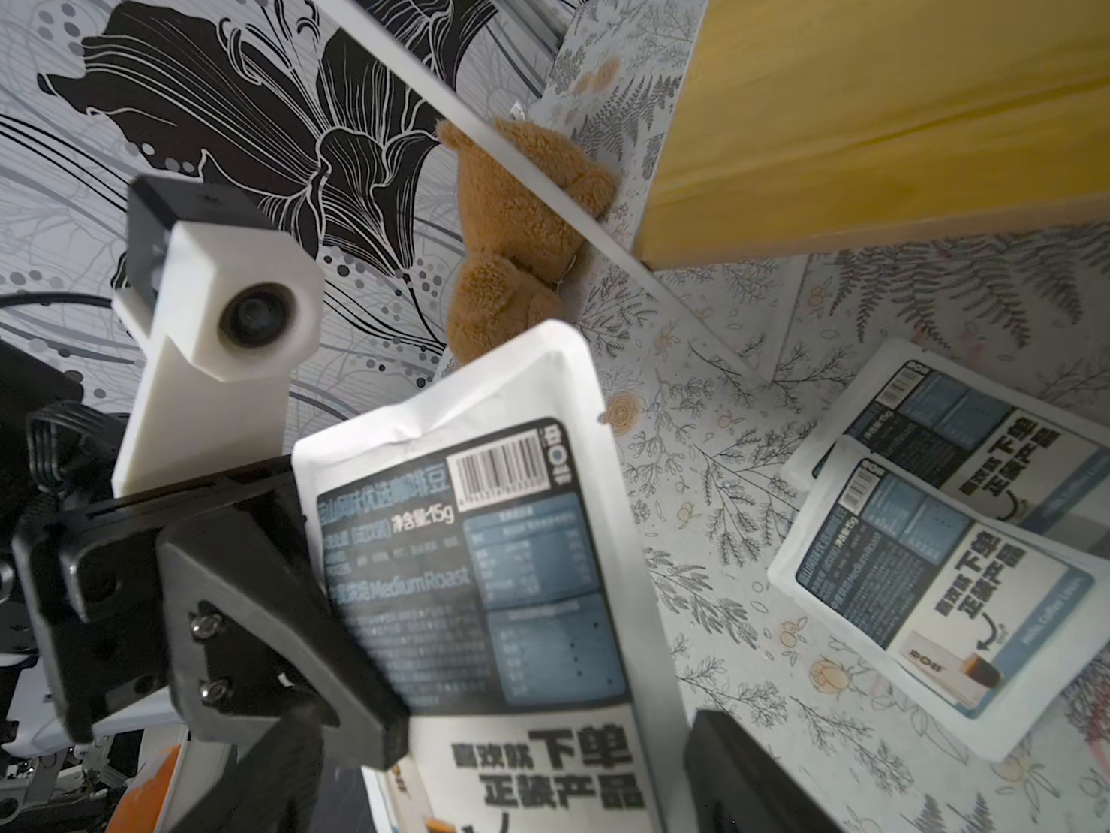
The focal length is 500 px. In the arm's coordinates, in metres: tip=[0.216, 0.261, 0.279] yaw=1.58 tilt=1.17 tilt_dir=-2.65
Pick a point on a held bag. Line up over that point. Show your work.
Held bag: pixel (493, 584)
Spot straight below the gripper: (528, 739)
Offset right in the image ≈ 0.006 m (measured parallel to the ground, though from here the point appears left of the landing spot)
Offset up in the image ≈ 0.025 m
Image right, in the arm's axes = (cos(yaw), sin(yaw)) = (cos(1.58), sin(1.58)) = (-0.009, 1.000)
Image up, in the arm's axes = (-sin(yaw), cos(yaw)) = (-1.000, -0.009)
Move = offset right × image right + offset up × image up = 0.006 × (-0.009, 1.000) + 0.025 × (-1.000, -0.009) = (-0.025, 0.006) m
New position = tip + move = (0.216, 0.261) + (-0.025, 0.006) = (0.191, 0.267) m
Distance to move = √((-0.025)² + 0.006²) = 0.026 m
Already lined up (within 0.02 m)? 0.026 ≥ 0.02, so no
